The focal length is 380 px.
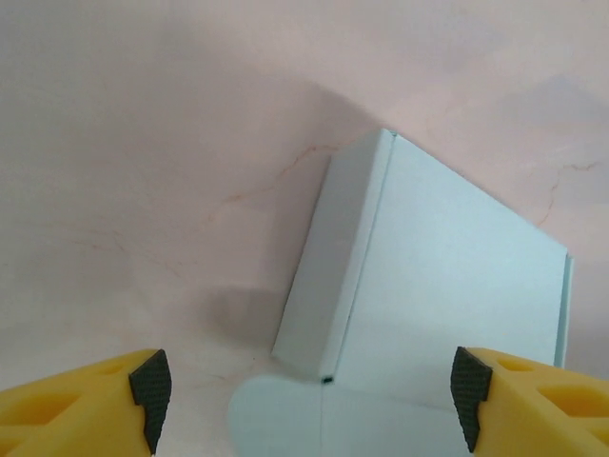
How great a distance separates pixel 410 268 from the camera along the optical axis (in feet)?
0.50

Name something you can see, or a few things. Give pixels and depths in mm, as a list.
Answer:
- paper box [447, 275]: 164 mm

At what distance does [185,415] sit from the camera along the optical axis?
0.470 ft

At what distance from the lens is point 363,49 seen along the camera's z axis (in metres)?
0.21

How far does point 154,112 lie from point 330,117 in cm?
8.5

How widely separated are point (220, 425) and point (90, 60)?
5.87 inches

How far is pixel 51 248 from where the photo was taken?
0.13m

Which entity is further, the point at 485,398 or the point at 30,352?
the point at 30,352

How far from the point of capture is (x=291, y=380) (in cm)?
16.6

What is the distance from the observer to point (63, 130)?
5.18 inches

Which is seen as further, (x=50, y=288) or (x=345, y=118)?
(x=345, y=118)

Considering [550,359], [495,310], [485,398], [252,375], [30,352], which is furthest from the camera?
[550,359]

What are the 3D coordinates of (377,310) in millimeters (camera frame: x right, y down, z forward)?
(28, 32, 143)

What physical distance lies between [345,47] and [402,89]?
0.141 feet

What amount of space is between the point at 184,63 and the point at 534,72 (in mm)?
275

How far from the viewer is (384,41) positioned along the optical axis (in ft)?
0.70

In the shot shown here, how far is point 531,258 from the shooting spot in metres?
0.20

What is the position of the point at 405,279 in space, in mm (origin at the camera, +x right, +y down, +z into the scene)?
(41, 21, 151)
